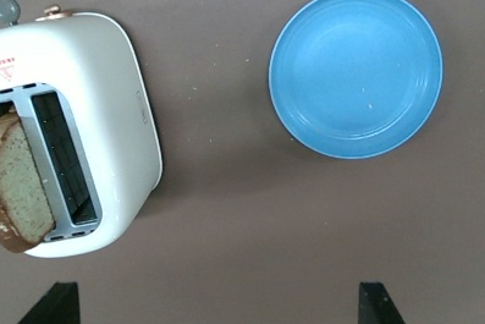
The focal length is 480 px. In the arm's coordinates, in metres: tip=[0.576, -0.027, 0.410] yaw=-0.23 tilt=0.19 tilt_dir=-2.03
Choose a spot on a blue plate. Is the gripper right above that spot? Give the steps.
Blue plate: pixel (357, 59)
Spot straight below the gripper: (257, 69)
Gap right in the picture: about 0.116 m
Gap up in the picture: about 0.013 m
Picture right, in the arm's axes = (cos(yaw), sin(yaw)) = (cos(-0.23), sin(-0.23)) = (0.974, -0.228)
Picture up, in the arm's axes = (-sin(yaw), cos(yaw)) = (0.228, 0.974)
Move = gap right * picture right + gap up * picture up = 0.116 * (0.974, -0.228) + 0.013 * (0.228, 0.974) = (0.116, -0.014) m
Goal = tip + move = (0.576, -0.027) + (0.116, -0.014) = (0.692, -0.041) m
Distance to move = sqrt(0.116^2 + (-0.014)^2) = 0.117 m
Lined up (within 0.02 m)? 0.117 >= 0.02, so no
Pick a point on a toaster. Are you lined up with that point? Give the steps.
Toaster: pixel (64, 70)
Spot straight below the gripper: (257, 69)
Gap right in the picture: about -0.163 m
Gap up in the picture: about 0.031 m
Picture right, in the arm's axes = (cos(yaw), sin(yaw)) = (cos(-0.23), sin(-0.23)) = (0.974, -0.228)
Picture up, in the arm's axes = (-sin(yaw), cos(yaw)) = (0.228, 0.974)
Move = gap right * picture right + gap up * picture up = -0.163 * (0.974, -0.228) + 0.031 * (0.228, 0.974) = (-0.152, 0.067) m
Goal = tip + move = (0.576, -0.027) + (-0.152, 0.067) = (0.424, 0.040) m
Distance to move = sqrt((-0.152)^2 + 0.067^2) = 0.166 m
Lined up (within 0.02 m)? 0.166 >= 0.02, so no
